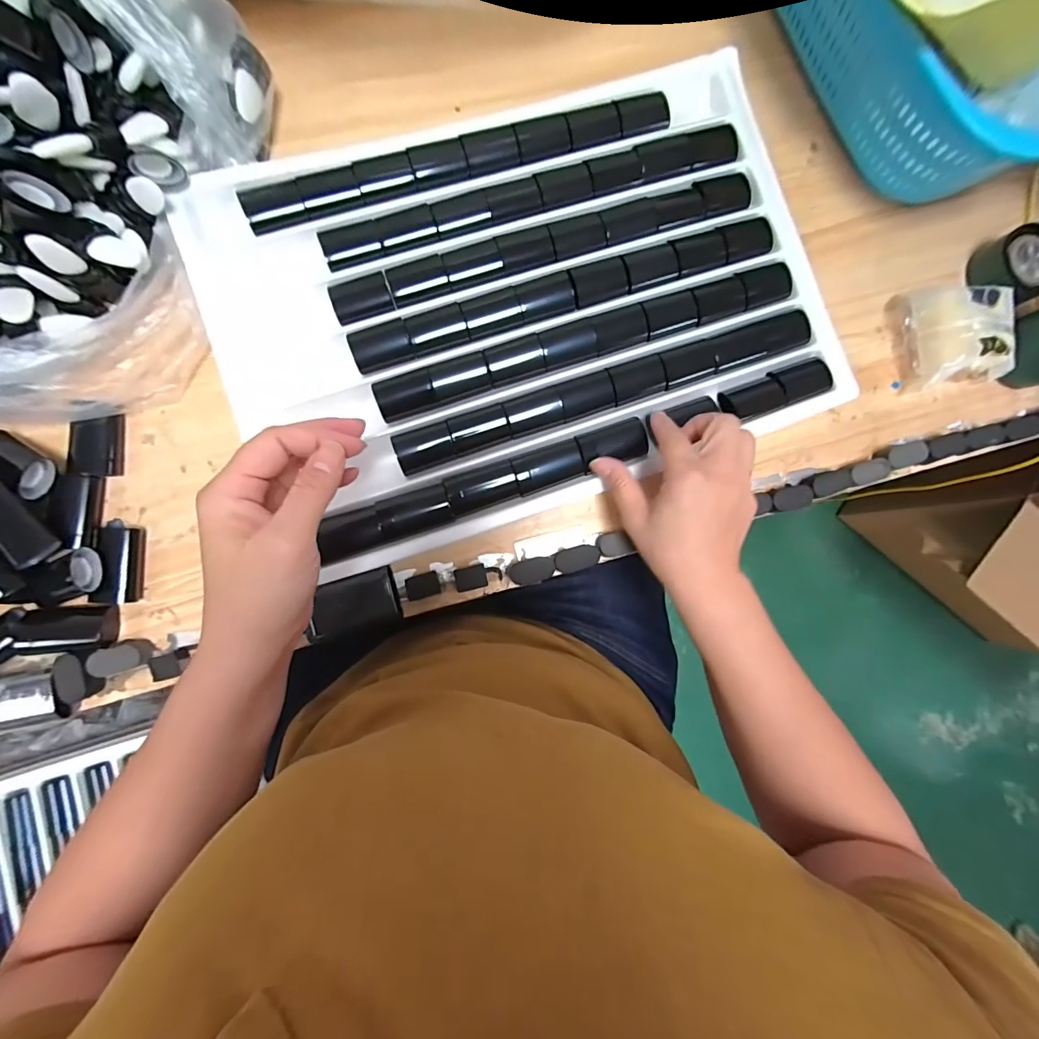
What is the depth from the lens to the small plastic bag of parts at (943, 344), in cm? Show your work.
Edges: (887, 323), (1015, 323)
Actual span across the view: about 11.5 cm
Span in the image = 1015 - 887 = 128 px
Focal length: about 440 px
Depth = focal length * actual span / span in the image = 440 * 11.5 / 128 = 39.5 cm
